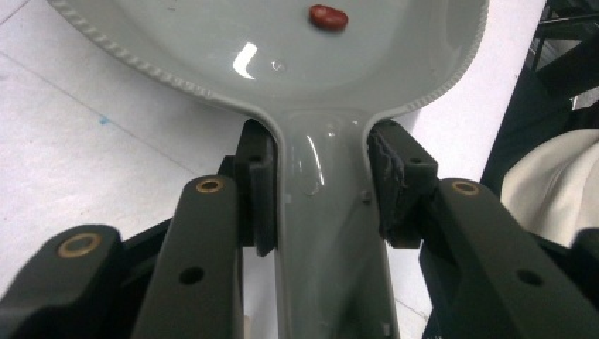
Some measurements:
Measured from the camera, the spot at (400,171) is 8 cm away.
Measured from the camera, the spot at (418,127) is 15 cm away.
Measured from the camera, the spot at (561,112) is 35 cm away.
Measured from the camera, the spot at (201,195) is 7 cm away.
